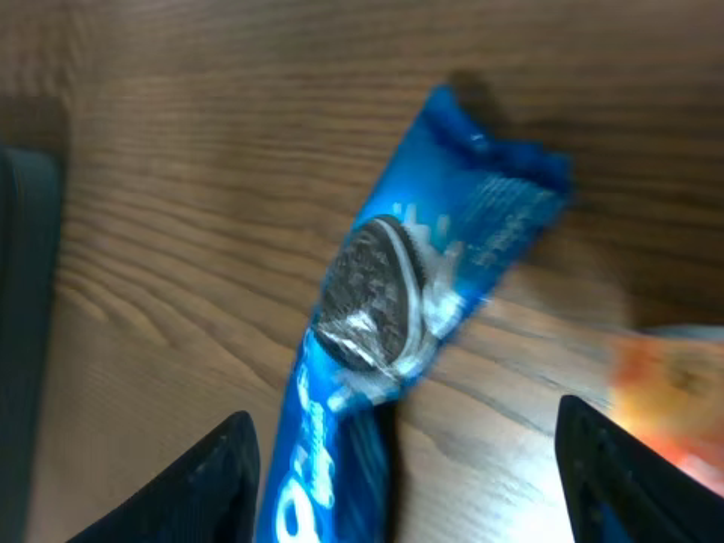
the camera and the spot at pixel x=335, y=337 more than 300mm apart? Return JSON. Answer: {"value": false}
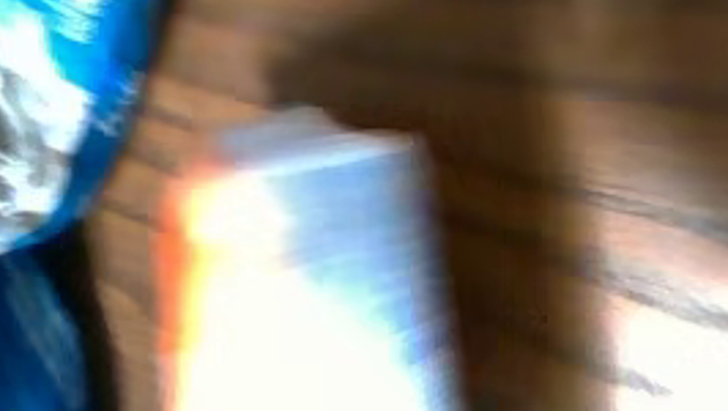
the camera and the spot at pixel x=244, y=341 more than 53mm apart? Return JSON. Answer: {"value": true}
